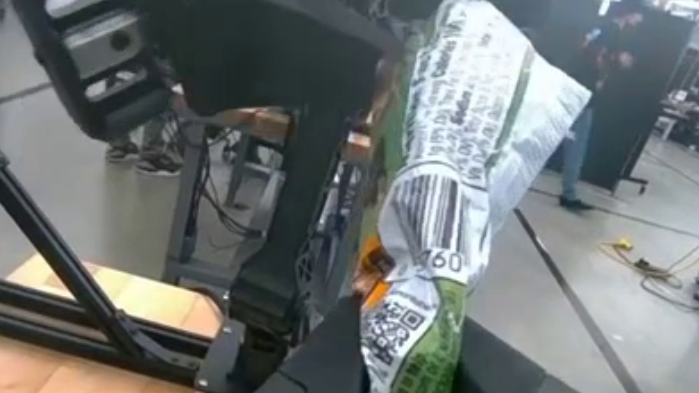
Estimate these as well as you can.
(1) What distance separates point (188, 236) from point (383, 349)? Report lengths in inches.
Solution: ~86.1 inches
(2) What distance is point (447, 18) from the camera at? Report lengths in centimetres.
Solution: ~11.4 centimetres
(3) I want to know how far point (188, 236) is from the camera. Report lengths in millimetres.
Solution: ~2177 millimetres
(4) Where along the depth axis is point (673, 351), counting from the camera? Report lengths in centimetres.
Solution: ~303.7 centimetres
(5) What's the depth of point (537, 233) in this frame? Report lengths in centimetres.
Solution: ~415.8 centimetres
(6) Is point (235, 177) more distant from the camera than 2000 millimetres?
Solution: yes
